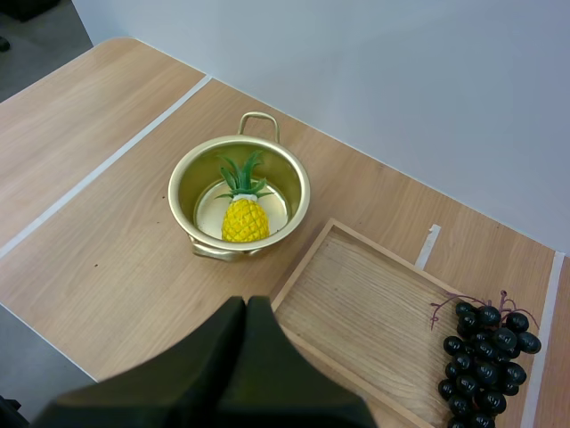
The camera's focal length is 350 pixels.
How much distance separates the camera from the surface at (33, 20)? Close to 1725mm.
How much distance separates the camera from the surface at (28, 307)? Close to 387mm.
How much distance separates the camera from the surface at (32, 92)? Close to 554mm.
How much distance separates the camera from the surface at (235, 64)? Close to 551mm.
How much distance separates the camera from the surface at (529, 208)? Close to 453mm.
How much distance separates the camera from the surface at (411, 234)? Close to 476mm.
